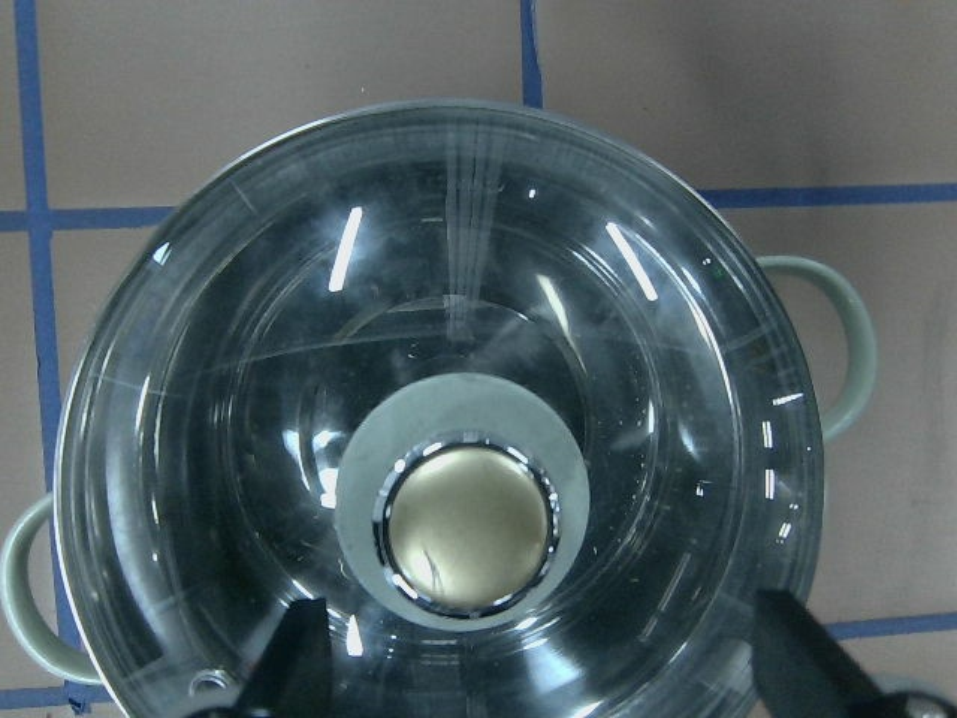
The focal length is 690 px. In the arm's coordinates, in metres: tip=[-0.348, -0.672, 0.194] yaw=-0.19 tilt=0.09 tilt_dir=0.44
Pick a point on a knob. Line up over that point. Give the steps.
Knob: pixel (467, 522)
Going straight down, the gripper lands at: (533, 603)
Gap right in the picture ≈ -0.016 m
Gap up in the picture ≈ 0.021 m
Picture right, in the arm's axes = (cos(yaw), sin(yaw)) = (cos(-0.19), sin(-0.19)) = (0.982, -0.189)
Picture up, in the arm's axes = (-sin(yaw), cos(yaw)) = (0.189, 0.982)
Move = gap right × picture right + gap up × picture up = -0.016 × (0.982, -0.189) + 0.021 × (0.189, 0.982) = (-0.012, 0.024) m
Goal = tip + move = (-0.348, -0.672) + (-0.012, 0.024) = (-0.360, -0.648) m
Length of the move = √((-0.012)² + 0.024²) = 0.027 m
Lined up before the move (within 0.02 m)? 0.027 ≥ 0.02, so no
